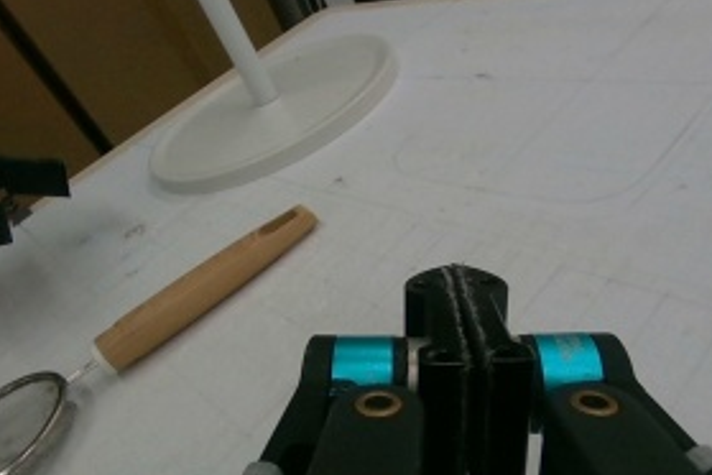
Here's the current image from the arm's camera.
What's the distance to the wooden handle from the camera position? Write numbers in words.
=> ten inches
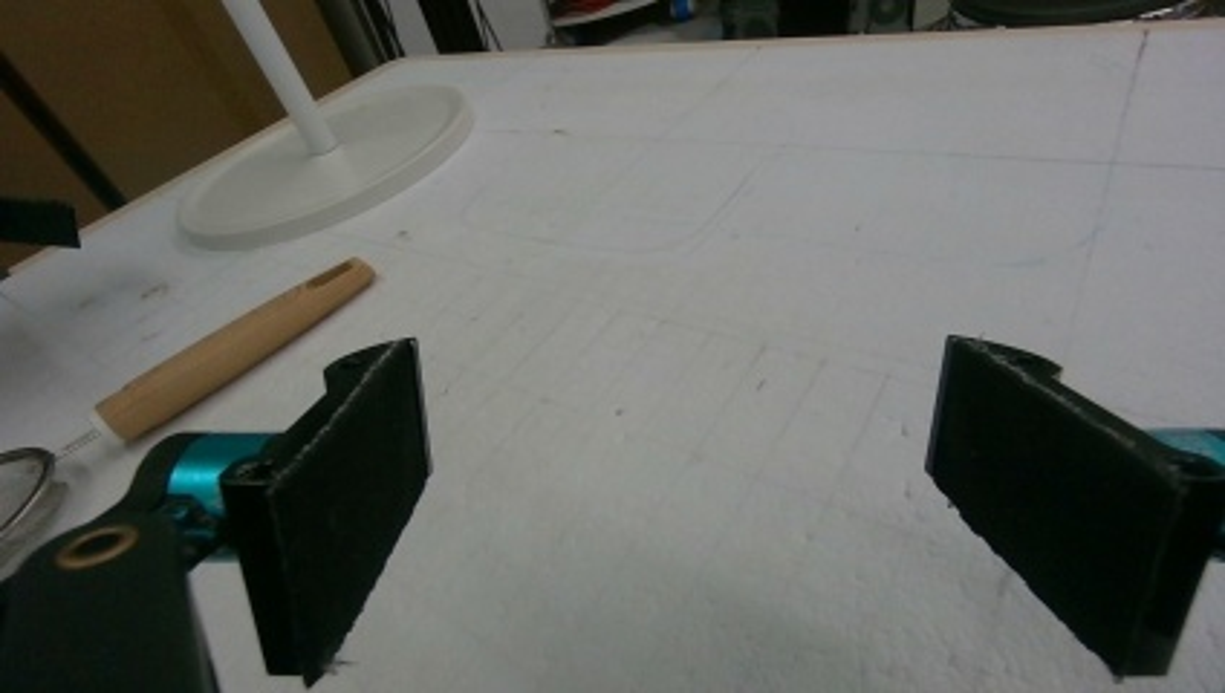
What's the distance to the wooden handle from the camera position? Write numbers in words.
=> ten inches
